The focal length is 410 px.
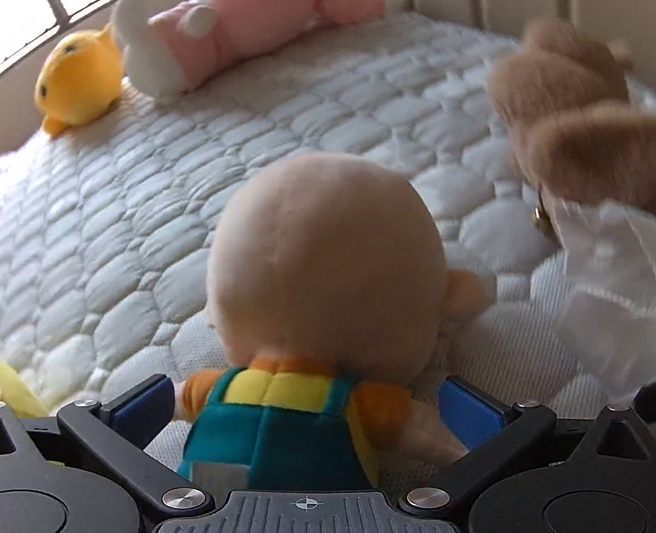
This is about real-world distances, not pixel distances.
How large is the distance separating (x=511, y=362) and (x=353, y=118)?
1.108ft

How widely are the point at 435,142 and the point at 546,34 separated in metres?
0.163

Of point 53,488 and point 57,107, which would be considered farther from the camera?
point 57,107

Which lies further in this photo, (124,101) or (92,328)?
(124,101)

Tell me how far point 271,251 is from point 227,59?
0.665m

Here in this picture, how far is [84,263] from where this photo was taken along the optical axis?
16.35 inches

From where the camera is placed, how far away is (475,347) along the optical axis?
0.228 metres

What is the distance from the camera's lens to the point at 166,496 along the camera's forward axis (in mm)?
60

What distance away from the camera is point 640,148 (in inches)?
5.93

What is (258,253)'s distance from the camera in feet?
0.572

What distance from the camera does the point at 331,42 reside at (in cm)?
69.2

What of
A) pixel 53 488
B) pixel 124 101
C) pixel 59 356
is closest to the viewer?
pixel 53 488

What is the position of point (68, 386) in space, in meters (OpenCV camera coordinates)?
(-0.218, 0.100, 0.290)

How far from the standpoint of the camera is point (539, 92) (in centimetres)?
21.9

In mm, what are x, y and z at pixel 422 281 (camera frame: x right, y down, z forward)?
(42, 6, 180)

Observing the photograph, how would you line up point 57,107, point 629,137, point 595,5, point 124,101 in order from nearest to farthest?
1. point 629,137
2. point 595,5
3. point 57,107
4. point 124,101

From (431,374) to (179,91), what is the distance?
2.251 feet

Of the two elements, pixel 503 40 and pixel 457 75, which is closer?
pixel 457 75

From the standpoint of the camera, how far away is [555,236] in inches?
10.44

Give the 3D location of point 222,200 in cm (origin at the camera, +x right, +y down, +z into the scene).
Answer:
(-10.7, -6.8, 40.9)

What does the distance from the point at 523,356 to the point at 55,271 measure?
48.8 centimetres

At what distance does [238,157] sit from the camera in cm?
46.7

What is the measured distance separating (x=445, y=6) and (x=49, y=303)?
0.807 m
